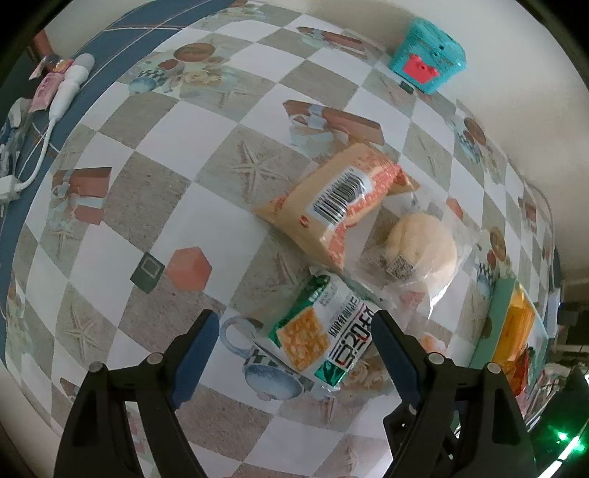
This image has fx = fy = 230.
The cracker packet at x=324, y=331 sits five inches from the camera.
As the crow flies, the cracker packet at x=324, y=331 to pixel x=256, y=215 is three inches.
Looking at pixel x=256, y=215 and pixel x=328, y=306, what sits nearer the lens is pixel x=328, y=306.
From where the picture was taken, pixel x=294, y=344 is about five inches away.
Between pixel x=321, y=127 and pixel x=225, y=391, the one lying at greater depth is pixel x=321, y=127.
